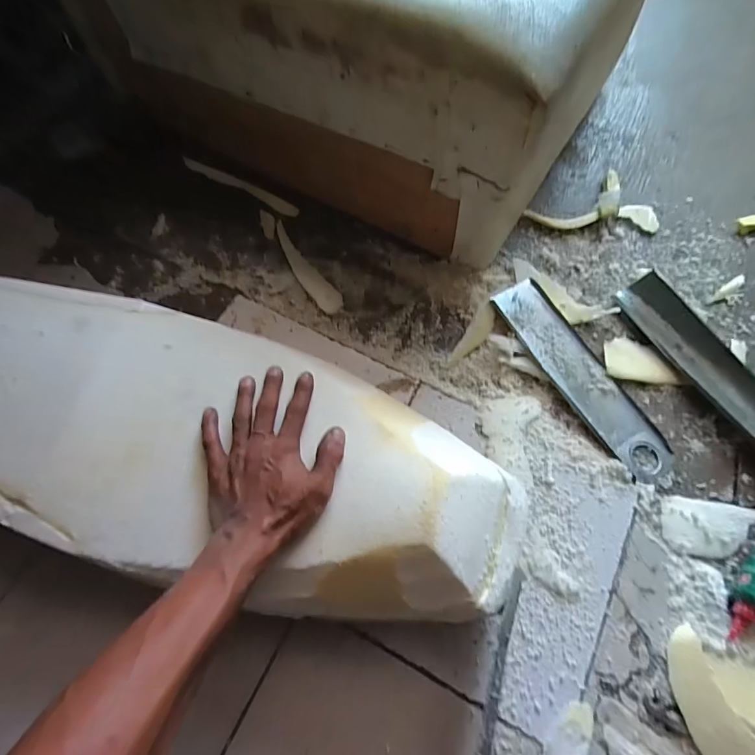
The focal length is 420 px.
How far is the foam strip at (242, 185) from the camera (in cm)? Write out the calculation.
Opposite edges: (183, 157), (297, 215)
Actual size ≈ 21.4 cm
Apparent size = sqrt((297 - 183)^2 + (215 - 157)^2) = 128 px
Depth = focal length * actual size / apparent size = 420 * 21.4 / 128 = 70.2 cm
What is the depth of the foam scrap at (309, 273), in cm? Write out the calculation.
Opposite edges: (275, 225), (342, 307)
Actual size ≈ 16.2 cm
Apparent size = sqrt((342 - 275)^2 + (307 - 225)^2) = 106 px
Depth = focal length * actual size / apparent size = 420 * 16.2 / 106 = 64.2 cm
